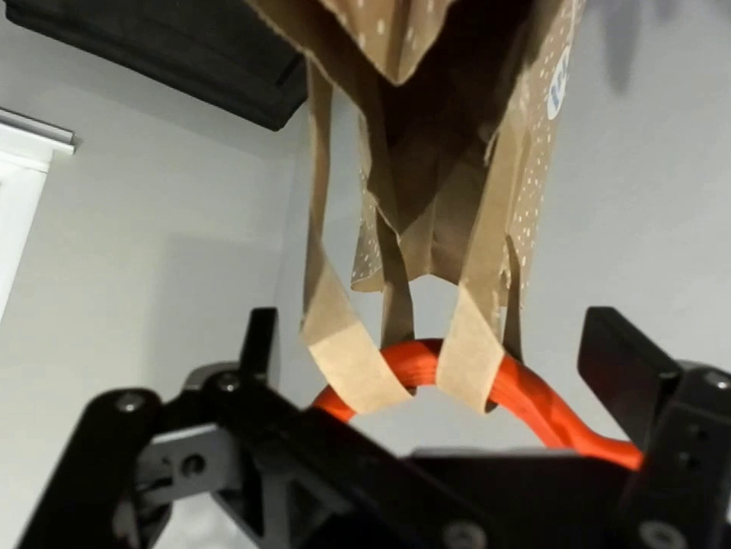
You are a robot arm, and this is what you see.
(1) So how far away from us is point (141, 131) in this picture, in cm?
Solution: Its depth is about 142.0 cm.
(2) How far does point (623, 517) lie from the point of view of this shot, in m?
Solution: Point (623, 517) sits about 0.075 m away.
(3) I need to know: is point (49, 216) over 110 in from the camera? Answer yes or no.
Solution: no
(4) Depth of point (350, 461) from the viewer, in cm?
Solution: It's 8.5 cm away.
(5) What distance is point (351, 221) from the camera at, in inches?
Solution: Depth: 48.9 in.
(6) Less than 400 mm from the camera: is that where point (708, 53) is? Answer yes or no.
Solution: no
